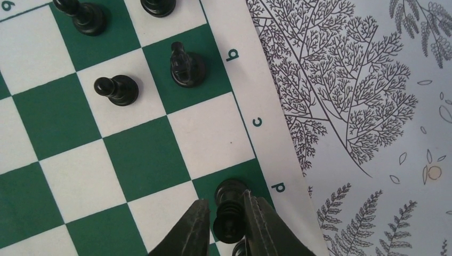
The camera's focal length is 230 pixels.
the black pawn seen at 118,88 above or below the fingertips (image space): above
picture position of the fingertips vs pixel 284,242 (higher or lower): higher
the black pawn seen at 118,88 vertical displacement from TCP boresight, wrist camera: 4.4 cm up
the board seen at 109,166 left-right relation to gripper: left
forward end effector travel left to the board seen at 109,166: 2.9 cm
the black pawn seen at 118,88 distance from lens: 10.5 cm
